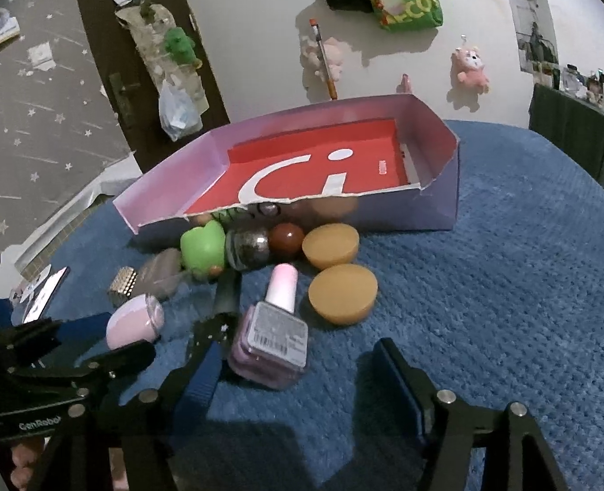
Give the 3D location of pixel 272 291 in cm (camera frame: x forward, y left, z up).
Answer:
(14.8, 1.6, -2.6)

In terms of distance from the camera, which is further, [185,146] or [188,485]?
[185,146]

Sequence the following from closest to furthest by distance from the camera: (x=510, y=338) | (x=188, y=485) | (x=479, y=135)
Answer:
(x=188, y=485) < (x=510, y=338) < (x=479, y=135)

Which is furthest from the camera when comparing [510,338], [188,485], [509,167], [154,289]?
[509,167]

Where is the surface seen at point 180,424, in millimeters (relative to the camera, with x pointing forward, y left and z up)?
(58, 34, -50)

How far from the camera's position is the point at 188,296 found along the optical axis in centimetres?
19.3

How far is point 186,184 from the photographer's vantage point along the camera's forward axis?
0.35 m

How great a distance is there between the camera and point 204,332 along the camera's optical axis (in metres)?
0.14

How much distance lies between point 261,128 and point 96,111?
776 mm

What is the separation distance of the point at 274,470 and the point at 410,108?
15.27 inches

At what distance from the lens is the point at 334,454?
8.9 cm

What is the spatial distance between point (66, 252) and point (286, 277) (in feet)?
1.75

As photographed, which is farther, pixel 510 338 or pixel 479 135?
pixel 479 135

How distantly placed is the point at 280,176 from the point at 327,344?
23.9 centimetres

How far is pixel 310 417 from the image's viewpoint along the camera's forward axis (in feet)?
0.34

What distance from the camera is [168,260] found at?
0.21 m

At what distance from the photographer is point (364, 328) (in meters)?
0.14

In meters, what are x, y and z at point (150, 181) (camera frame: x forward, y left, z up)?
(0.293, 0.186, 0.084)

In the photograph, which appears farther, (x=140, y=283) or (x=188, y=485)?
(x=140, y=283)

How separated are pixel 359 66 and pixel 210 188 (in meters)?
1.26

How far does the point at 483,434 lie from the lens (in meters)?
0.05

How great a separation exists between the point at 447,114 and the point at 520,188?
132.5 centimetres

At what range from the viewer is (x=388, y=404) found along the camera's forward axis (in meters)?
0.10
